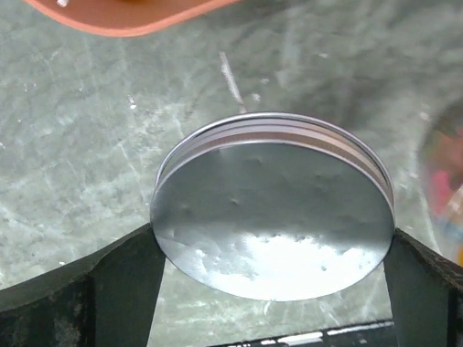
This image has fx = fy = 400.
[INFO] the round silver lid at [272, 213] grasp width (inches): 3.0
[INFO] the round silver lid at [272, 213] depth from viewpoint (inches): 5.0
